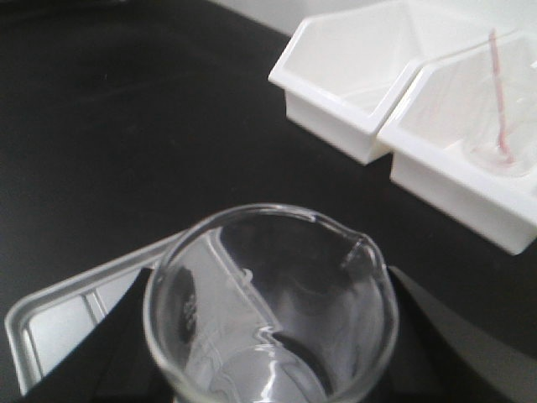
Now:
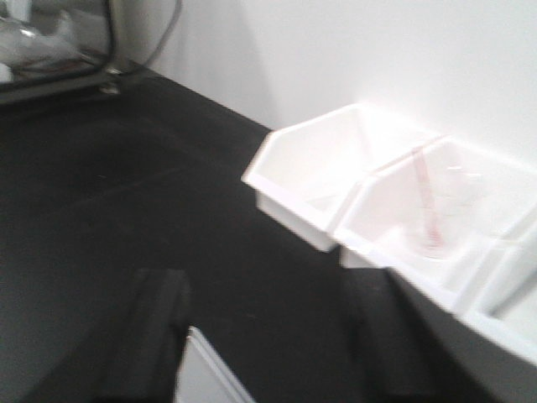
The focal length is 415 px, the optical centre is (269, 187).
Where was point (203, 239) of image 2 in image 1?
[219, 146]
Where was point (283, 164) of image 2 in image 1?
[318, 62]
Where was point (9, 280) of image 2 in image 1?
out of view
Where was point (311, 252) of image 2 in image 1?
[351, 165]
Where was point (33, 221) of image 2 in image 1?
[23, 118]
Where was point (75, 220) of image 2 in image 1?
[72, 120]
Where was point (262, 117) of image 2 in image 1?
[290, 26]
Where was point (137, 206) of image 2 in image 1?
[143, 109]
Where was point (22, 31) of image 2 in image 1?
out of view
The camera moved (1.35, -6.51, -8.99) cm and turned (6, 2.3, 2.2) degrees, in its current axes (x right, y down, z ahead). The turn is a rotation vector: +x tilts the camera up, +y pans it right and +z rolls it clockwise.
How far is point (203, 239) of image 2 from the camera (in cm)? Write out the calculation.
Match in image 1: (219, 146)
Lens distortion: small
With the camera's turn undone = (219, 146) rotated by (-6, -2.3, -2.2) degrees = (202, 192)
Disparity in y = 192 - 239 = -47 px
Pixels from centre = 192 - 187 = 5 px
Depth = (focal length * move down - pixels from centre * move ahead) / disparity = (415 * (-6.51) - 5 * (-8.99)) / (-47) = (-2701.65 - (-44.95)) / (-47) = -2656.7 / (-47) = 56.5 cm
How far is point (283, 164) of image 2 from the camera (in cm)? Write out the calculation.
Match in image 1: (318, 62)
Lens distortion: small
With the camera's turn undone = (318, 62) rotated by (-6, -2.3, -2.2) degrees = (296, 107)
Disparity in y = 107 - 164 = -57 px
Pixels from centre = 107 - 187 = -80 px
Depth = (focal length * move down - pixels from centre * move ahead) / disparity = (415 * (-6.51) - (-80) * (-8.99)) / (-57) = (-2701.65 - 719.2) / (-57) = -3420.85 / (-57) = 60.0 cm
